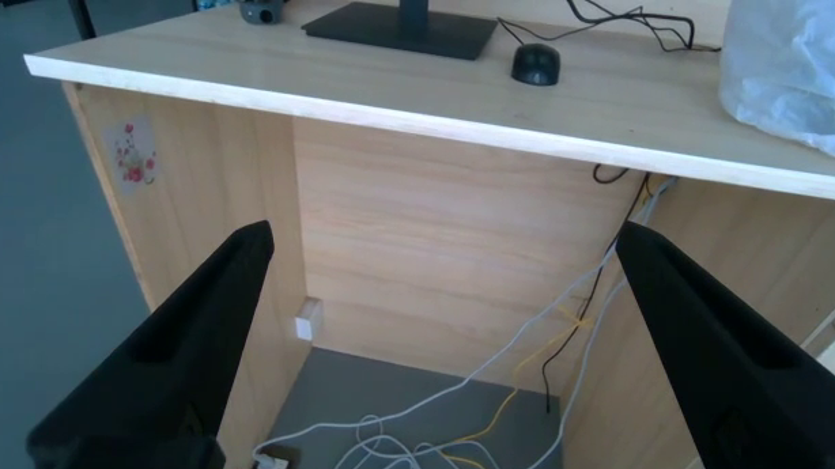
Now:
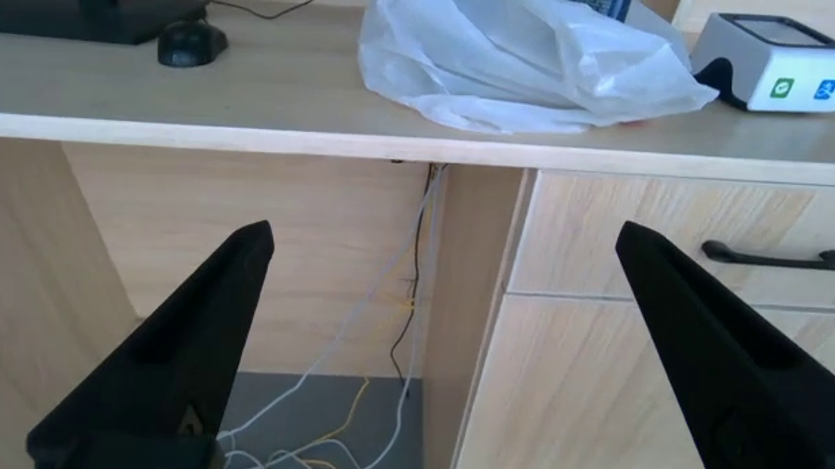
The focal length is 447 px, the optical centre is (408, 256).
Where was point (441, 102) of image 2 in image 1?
out of view
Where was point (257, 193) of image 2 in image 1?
[459, 197]
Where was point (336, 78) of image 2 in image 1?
[688, 106]
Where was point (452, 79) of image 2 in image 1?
out of view
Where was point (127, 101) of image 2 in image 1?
[537, 113]
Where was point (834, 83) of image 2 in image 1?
out of view
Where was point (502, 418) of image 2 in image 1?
hidden
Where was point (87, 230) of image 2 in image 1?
[295, 213]
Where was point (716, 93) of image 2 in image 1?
out of view
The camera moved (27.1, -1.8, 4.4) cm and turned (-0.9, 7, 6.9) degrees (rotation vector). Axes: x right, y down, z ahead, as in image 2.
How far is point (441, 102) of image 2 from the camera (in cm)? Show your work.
Same point in image 1: out of view, so can't triangulate
Depth by eye ≈ 32.8 cm
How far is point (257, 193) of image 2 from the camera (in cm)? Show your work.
Same point in image 1: (459, 197)
Lens distortion: small
Corrected for the turn = (459, 197) rotated by (0.9, -7, -6.9) degrees = (397, 188)
Parallax in x = 397 - 257 = 140 px
Pixels from centre = 397 - 408 = -11 px
Depth = (focal length * move right - pixels from centre * move ahead) / parallax = (447 * 27.1 - (-11) * 4.4) / 140 = (12113.7 - (-48.4)) / 140 = 12162.1 / 140 = 86.9 cm
